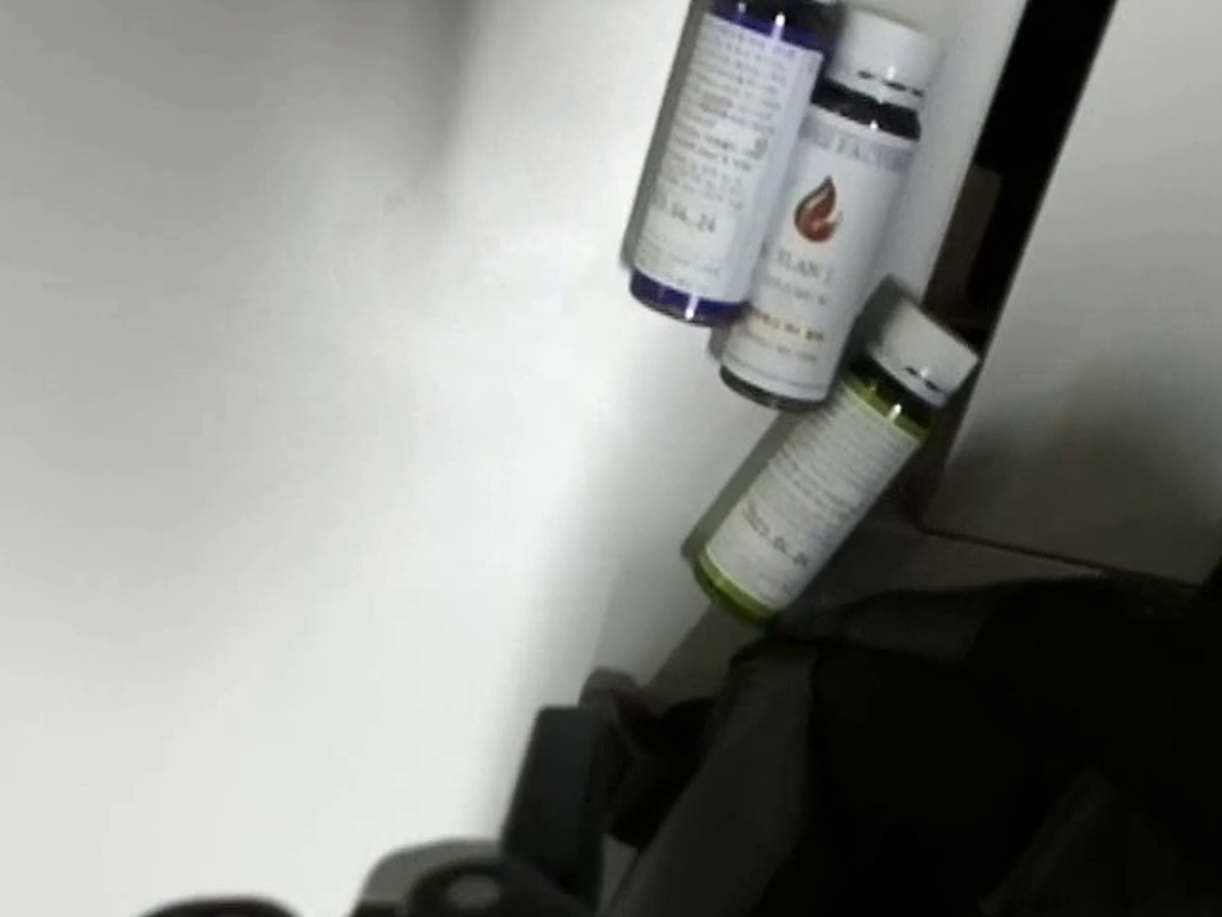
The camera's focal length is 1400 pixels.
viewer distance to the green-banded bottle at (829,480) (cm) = 30
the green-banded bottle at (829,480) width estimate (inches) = 1
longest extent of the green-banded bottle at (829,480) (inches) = 3
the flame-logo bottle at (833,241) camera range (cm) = 28
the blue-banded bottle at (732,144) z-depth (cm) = 27
